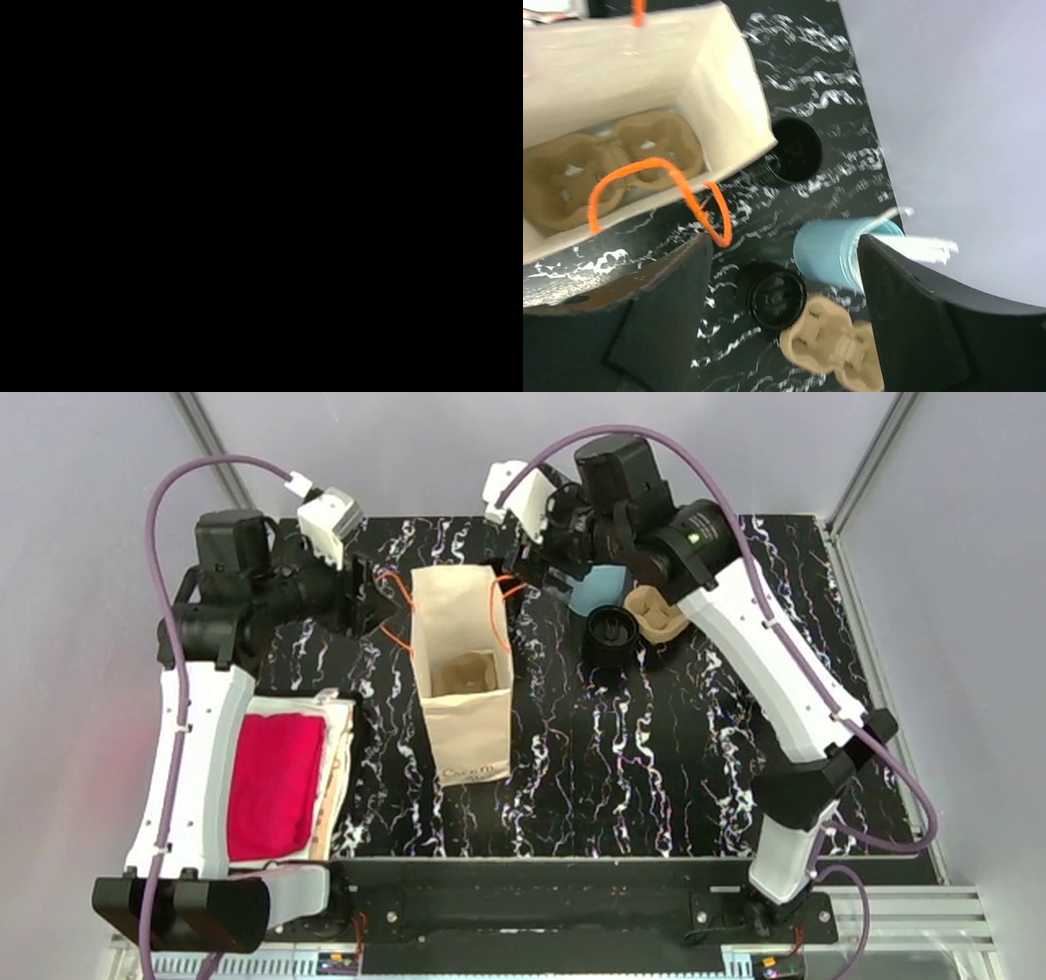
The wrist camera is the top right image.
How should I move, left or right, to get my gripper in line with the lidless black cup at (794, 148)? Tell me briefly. Looks like right.
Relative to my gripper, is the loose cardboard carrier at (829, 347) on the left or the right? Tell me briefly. The answer is right.
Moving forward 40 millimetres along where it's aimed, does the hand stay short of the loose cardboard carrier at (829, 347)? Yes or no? yes
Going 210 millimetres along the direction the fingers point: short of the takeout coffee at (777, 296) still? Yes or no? no
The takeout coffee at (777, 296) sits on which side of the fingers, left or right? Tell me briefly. My answer: left.
